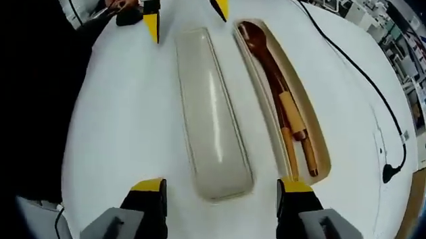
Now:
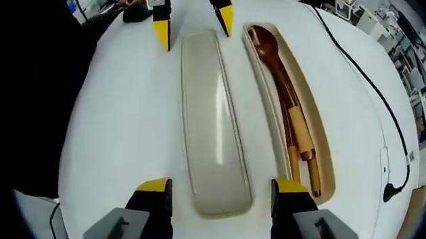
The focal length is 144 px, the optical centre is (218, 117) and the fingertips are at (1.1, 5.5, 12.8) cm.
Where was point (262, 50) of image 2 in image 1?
[252, 44]
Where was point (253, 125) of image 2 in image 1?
[249, 113]
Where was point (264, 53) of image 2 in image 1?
[253, 46]
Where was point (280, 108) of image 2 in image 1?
[271, 95]
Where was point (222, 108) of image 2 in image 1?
[219, 98]
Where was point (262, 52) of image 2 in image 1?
[251, 45]
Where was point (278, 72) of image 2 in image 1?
[267, 62]
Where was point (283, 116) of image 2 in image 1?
[275, 101]
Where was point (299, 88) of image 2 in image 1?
[289, 76]
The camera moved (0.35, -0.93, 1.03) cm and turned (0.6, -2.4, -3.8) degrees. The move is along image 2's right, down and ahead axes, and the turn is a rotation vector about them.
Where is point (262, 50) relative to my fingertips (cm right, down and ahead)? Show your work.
Same point in image 1: (252, 44)
Lens distortion: too large to triangulate
Depth ≈ 15.9 cm
Right of the camera ≈ 5.5 cm
Down from the camera ≈ -8.3 cm
Offset = (right, down, depth) − fingertips = (5.5, -8.3, 15.9) − (1.1, 5.5, 12.8) = (4.4, -13.8, 3.1) cm
Between the fingers? no
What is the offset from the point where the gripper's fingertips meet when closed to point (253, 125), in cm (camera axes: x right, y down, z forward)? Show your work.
Same point in image 1: (249, 113)
Lens distortion: small
With the camera's turn undone = (249, 113) rotated by (-0.6, 2.4, 3.8) degrees = (256, 117)
Shift in y = 117 − 125 = -8 px, too small to triangulate
Depth ≈ 14.0 cm
Right of the camera ≈ 3.6 cm
Down from the camera ≈ 0.8 cm
Offset = (right, down, depth) − fingertips = (3.6, 0.8, 14.0) − (1.1, 5.5, 12.8) = (2.5, -4.7, 1.2) cm
Between the fingers? no
